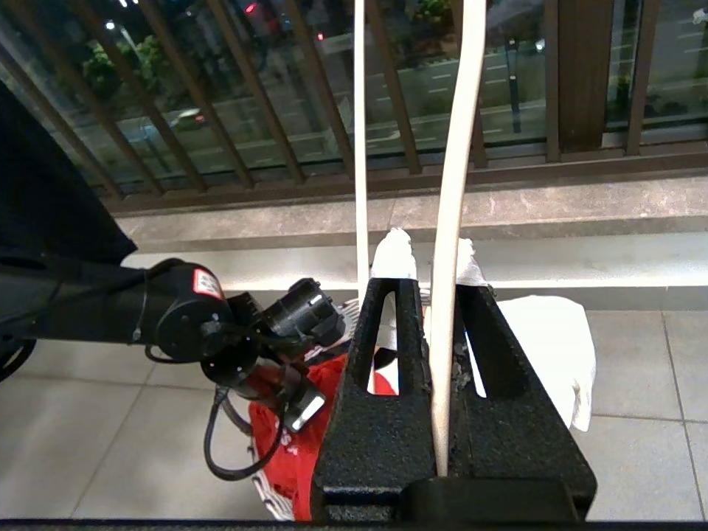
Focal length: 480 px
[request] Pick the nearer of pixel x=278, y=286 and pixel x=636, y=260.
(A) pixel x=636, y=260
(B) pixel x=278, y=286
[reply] (A) pixel x=636, y=260
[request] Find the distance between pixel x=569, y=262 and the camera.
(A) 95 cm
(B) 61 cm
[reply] (A) 95 cm
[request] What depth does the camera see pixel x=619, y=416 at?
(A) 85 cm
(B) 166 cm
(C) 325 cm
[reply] (A) 85 cm
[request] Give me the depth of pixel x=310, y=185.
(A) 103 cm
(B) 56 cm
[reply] (A) 103 cm
